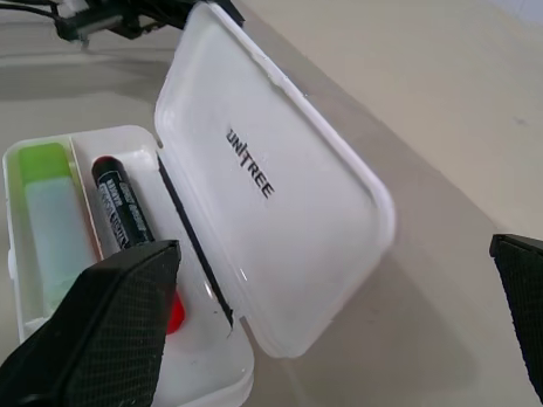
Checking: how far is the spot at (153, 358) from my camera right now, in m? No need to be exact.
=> 0.08 metres
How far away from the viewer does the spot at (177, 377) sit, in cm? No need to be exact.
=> 20 centimetres
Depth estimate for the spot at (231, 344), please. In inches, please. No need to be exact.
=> 8 inches
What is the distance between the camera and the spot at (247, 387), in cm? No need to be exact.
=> 19 centimetres
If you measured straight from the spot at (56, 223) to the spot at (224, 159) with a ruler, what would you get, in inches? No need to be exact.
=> 4 inches
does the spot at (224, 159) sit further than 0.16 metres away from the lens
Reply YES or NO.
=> YES
